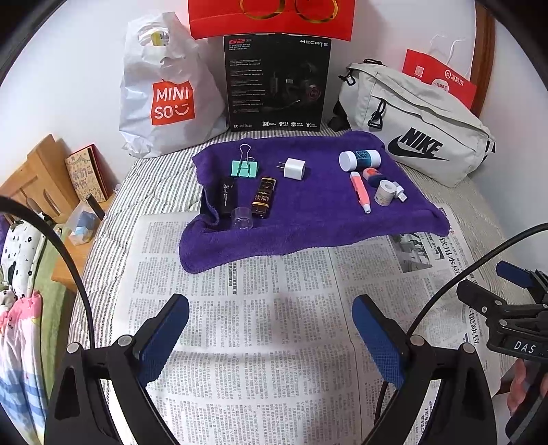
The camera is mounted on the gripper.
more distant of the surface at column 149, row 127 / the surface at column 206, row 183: The surface at column 149, row 127
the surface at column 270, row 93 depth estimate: 36.5 centimeters
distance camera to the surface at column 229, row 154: 34.1 centimeters
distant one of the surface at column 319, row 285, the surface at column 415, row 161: The surface at column 415, row 161
